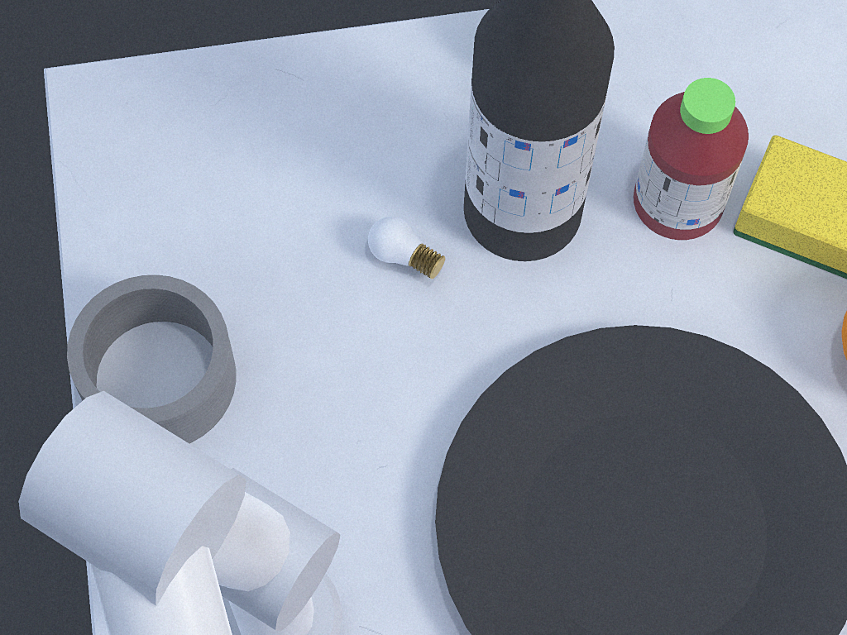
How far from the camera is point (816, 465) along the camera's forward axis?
1.004 metres

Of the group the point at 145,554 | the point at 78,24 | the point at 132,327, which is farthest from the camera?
the point at 78,24

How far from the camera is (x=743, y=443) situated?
3.340ft

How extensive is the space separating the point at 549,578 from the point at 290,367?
8.02 inches

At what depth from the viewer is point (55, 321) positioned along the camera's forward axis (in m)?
1.999

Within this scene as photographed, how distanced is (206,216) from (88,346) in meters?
0.127

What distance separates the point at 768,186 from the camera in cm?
105.7

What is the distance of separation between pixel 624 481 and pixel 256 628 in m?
0.247

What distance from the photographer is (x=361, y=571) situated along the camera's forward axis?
0.991 m

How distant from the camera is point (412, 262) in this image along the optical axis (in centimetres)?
105.6

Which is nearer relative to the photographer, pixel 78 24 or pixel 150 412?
pixel 150 412

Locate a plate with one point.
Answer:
(643, 495)

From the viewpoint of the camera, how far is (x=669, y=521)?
100.1 cm

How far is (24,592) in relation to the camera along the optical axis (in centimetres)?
186.6

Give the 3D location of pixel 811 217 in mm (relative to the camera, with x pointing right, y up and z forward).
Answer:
(239, 61, 1048)

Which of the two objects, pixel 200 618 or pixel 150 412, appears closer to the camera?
pixel 200 618

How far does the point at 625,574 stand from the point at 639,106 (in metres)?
0.318

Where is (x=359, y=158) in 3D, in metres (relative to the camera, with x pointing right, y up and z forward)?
(-0.041, 0.103, 1.103)
